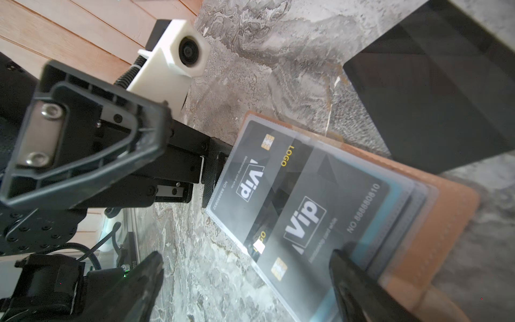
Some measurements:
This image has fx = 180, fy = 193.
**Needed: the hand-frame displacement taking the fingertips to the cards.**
right 3.9cm, then up 0.7cm, then forward 2.3cm

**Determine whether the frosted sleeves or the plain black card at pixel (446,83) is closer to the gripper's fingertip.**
the frosted sleeves

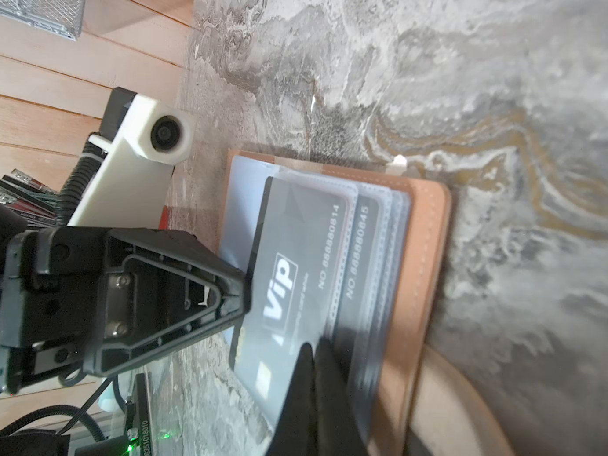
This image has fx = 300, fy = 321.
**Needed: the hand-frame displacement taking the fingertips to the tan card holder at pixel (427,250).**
right 3.2cm, then up 3.7cm, then forward 0.3cm

